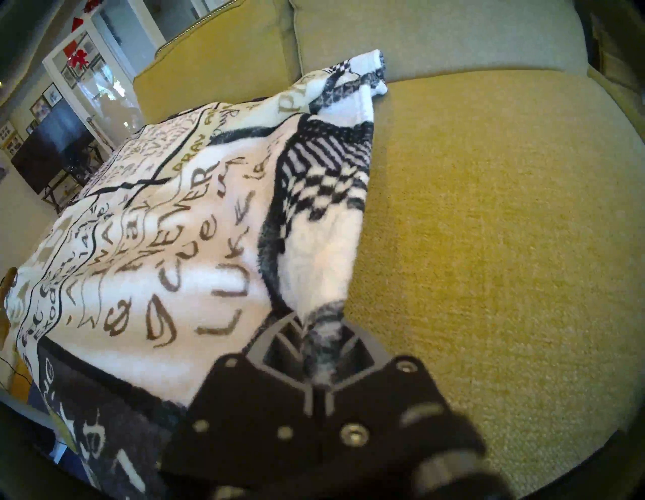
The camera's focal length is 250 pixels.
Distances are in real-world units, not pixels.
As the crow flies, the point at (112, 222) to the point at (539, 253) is 42.2 cm.
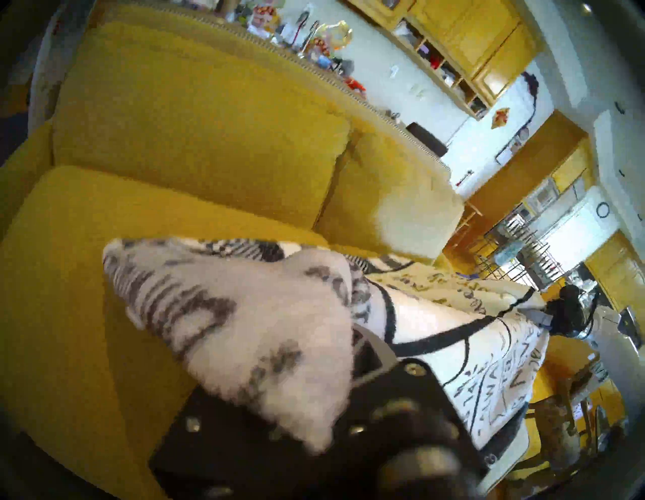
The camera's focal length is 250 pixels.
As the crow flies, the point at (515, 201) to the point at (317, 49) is 308.4 cm.
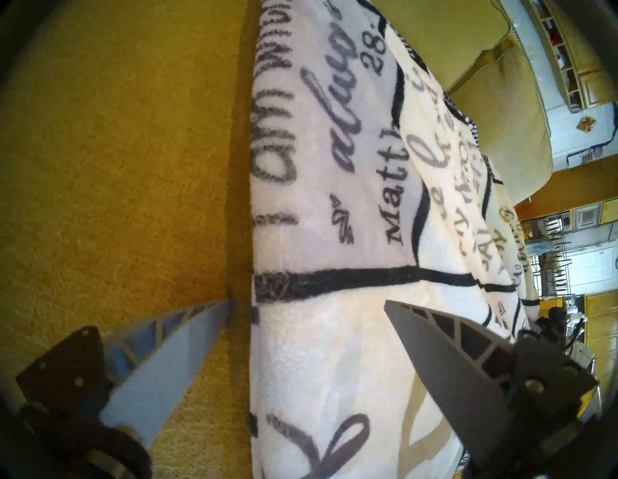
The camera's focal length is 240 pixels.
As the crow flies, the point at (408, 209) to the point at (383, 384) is 12.2 cm.
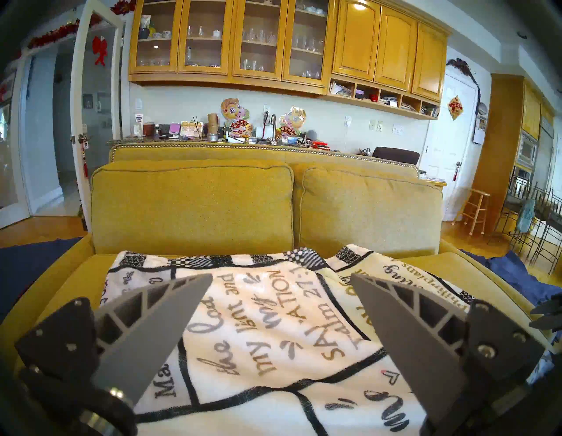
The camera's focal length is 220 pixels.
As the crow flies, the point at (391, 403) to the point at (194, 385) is 23.5 cm.
